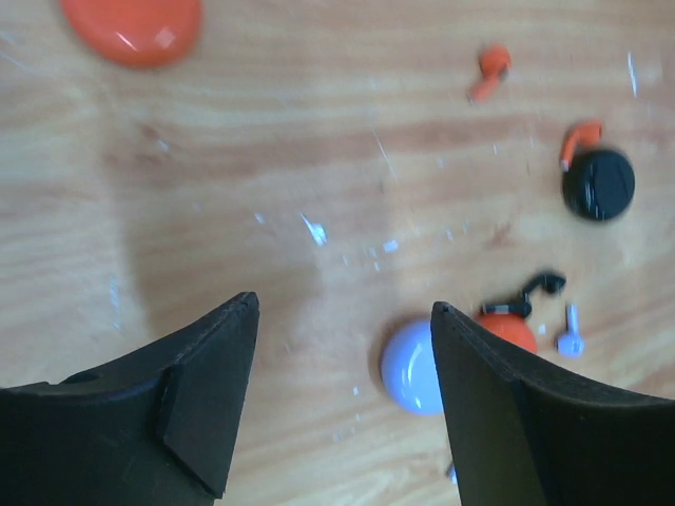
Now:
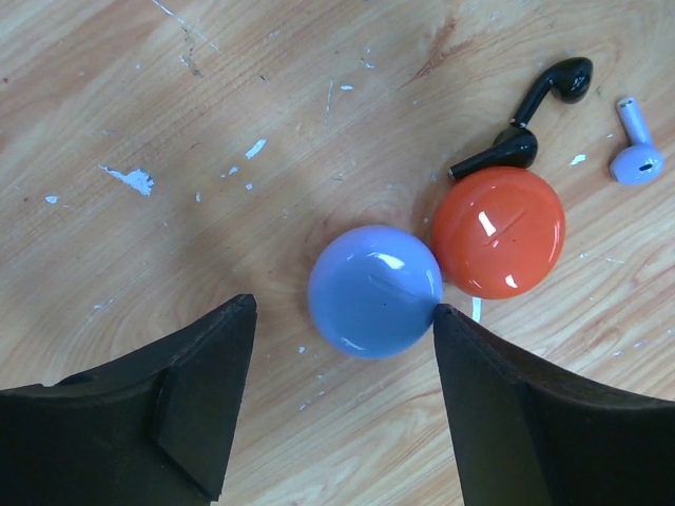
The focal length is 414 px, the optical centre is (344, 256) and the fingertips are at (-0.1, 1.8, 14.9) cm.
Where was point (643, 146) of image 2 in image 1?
[574, 334]
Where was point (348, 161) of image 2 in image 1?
[433, 277]
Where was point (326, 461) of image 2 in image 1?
[330, 491]
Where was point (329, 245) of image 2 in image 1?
[406, 324]
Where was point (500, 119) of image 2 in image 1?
[514, 288]
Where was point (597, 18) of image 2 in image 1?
[569, 257]
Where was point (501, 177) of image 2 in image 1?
[515, 321]
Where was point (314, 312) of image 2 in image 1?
[385, 367]
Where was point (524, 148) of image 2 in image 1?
[526, 309]
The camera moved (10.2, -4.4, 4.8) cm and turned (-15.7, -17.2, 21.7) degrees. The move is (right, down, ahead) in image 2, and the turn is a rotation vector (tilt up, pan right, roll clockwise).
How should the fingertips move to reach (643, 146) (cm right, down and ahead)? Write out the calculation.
In image 1: (574, 334)
Lens distortion: small
Without the rotation = (574, 334) rotated by (15.7, 17.2, -21.7) degrees = (774, 82)
Disparity in x = 774 - 643 = 131 px
Pixels from centre = 774 - 344 = 430 px
Depth = (focal length * move right - pixels from centre * move ahead) / disparity = (414 * 10.2 - 430 * 4.8) / 131 = (4222.8 - 2064) / 131 = 2158.8 / 131 = 16.5 cm
Right of the camera ≈ 12.2 cm
Down from the camera ≈ -4.5 cm
Offset = (right, down, depth) - fingertips = (12.2, -4.5, 16.5) - (-0.1, 1.8, 14.9) = (12.3, -6.3, 1.6) cm
Between the fingers? no
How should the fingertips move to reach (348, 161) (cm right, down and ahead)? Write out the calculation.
In image 1: (433, 277)
Lens distortion: small
Without the rotation = (433, 277) rotated by (15.7, 17.2, -21.7) degrees = (559, 92)
Disparity in x = 559 - 348 = 211 px
Pixels from centre = 559 - 344 = 215 px
Depth = (focal length * move right - pixels from centre * move ahead) / disparity = (414 * 10.2 - 215 * 4.8) / 211 = (4222.8 - 1032) / 211 = 3190.8 / 211 = 15.1 cm
Right of the camera = (x - centre x) * depth / focal length = (348 - 344) * 15.1 / 414 = 0.1 cm
Down from the camera = (y - centre y) * depth / focal length = (161 - 256) * 15.1 / 414 = -3.5 cm
Offset = (right, down, depth) - fingertips = (0.1, -3.5, 15.1) - (-0.1, 1.8, 14.9) = (0.2, -5.3, 0.2) cm
Between the fingers? no
